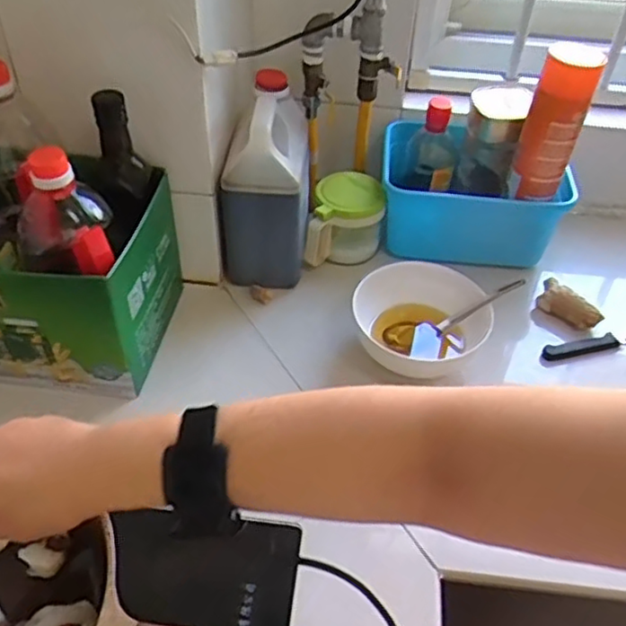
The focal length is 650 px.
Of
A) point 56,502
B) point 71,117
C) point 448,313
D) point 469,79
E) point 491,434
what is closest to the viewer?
point 491,434

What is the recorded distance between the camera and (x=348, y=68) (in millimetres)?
792

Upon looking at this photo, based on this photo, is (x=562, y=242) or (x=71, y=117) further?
(x=562, y=242)

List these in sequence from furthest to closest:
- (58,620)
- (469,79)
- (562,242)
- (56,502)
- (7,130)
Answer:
(562,242), (469,79), (7,130), (58,620), (56,502)

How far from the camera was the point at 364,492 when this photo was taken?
36.0 centimetres

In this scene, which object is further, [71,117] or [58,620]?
[71,117]

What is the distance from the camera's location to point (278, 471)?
36.8 cm

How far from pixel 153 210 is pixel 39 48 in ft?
0.624

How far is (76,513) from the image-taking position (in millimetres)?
380

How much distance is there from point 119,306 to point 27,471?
10.07 inches

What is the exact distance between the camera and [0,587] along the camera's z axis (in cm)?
49.0

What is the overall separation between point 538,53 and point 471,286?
0.378 meters

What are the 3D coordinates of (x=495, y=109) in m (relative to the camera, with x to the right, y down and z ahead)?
(0.244, -0.273, 0.872)

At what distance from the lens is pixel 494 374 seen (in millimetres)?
772

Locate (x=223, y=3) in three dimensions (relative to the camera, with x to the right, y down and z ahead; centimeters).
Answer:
(-10.5, -36.1, 75.8)

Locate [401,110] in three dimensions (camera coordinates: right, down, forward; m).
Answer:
(0.123, -0.280, 0.897)

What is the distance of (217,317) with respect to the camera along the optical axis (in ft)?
2.661

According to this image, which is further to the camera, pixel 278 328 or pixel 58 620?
pixel 278 328

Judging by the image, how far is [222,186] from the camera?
2.377 ft

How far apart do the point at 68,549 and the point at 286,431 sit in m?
0.253

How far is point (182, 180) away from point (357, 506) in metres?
0.475

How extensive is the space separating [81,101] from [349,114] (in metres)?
0.328

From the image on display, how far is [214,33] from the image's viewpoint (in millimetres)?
679
